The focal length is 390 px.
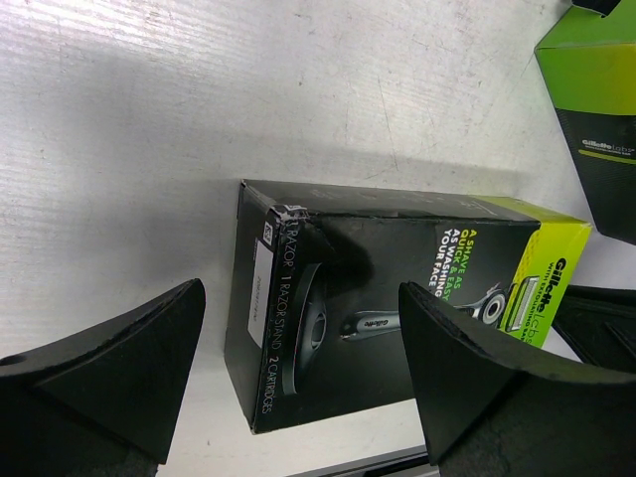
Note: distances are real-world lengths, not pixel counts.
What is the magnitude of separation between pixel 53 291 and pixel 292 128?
0.122 metres

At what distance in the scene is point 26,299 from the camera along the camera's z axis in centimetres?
15.6

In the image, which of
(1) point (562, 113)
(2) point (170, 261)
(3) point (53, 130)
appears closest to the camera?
(3) point (53, 130)

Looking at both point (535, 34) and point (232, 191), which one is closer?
point (232, 191)

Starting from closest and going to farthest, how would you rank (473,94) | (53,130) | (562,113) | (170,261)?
(53,130) < (170,261) < (473,94) < (562,113)

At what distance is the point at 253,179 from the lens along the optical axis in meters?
0.178

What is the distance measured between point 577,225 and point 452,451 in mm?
166

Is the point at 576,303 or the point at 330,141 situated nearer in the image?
the point at 330,141

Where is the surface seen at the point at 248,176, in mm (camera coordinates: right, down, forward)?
(-30, -30, 176)

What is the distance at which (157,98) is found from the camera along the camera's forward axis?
0.491 ft

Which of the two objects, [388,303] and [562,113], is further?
[562,113]

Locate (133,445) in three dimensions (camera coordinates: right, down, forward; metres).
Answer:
(-0.044, 0.048, 0.092)

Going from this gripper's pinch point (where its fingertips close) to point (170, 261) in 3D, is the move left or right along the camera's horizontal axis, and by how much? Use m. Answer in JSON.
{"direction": "left", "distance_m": 0.060}

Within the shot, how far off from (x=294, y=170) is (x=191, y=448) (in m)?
0.166

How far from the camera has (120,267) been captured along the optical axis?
167 mm

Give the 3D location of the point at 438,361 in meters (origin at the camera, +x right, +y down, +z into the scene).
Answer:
(0.032, 0.031, 0.103)

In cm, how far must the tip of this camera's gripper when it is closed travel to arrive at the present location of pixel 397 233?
4.3

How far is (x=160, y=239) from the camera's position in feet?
0.557

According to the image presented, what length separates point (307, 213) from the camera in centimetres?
13.7

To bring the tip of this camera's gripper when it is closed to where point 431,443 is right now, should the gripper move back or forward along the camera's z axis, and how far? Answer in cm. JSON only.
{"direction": "back", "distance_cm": 4.1}

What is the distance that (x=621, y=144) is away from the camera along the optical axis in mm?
226

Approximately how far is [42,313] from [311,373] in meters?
0.114

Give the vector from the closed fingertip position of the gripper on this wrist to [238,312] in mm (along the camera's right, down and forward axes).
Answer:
(-31, 15, 29)

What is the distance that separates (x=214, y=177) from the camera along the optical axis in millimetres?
170

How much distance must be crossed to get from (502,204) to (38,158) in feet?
0.734

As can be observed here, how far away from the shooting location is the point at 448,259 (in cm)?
17.3

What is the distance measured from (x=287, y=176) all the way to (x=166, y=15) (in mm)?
79
